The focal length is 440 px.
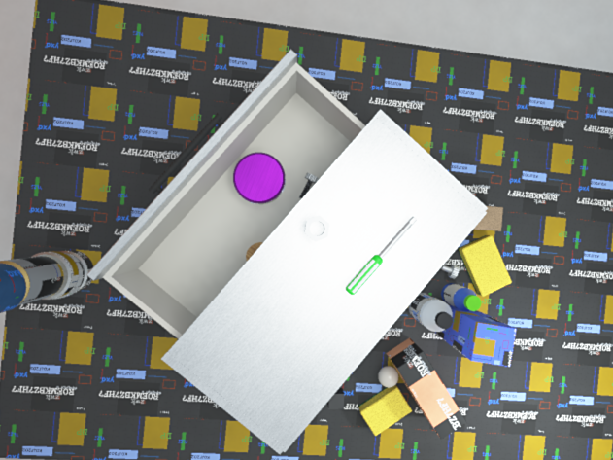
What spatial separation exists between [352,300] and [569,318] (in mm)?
637

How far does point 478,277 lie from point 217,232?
21.67 inches

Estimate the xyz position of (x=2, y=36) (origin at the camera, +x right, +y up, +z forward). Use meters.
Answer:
(-1.001, 0.640, 1.529)

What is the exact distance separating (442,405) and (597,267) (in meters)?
0.486

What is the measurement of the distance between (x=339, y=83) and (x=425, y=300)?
1.602ft

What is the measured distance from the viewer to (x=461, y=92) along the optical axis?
938 millimetres

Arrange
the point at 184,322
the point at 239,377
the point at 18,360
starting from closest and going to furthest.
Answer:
the point at 239,377 → the point at 184,322 → the point at 18,360

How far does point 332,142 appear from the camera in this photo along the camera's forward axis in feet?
2.500

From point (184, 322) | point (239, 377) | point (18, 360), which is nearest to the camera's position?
point (239, 377)

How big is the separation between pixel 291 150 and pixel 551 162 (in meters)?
0.603

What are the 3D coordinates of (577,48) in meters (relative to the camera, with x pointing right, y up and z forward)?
(1.027, 0.689, 1.588)

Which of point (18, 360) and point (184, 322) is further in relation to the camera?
point (18, 360)

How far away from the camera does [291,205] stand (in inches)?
29.96

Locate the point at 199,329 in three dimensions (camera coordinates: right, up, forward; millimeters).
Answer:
(-144, -135, 608)

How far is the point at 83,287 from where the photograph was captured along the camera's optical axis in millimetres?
894

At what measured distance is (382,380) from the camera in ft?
2.966

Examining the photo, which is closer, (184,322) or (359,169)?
(359,169)

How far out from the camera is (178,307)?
28.85 inches

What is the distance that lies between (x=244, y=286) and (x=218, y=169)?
0.202 metres

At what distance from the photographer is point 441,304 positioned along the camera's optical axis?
830mm

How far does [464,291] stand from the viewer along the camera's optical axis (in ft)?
2.790

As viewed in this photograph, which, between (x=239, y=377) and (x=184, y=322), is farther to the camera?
(x=184, y=322)

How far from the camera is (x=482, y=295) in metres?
0.915
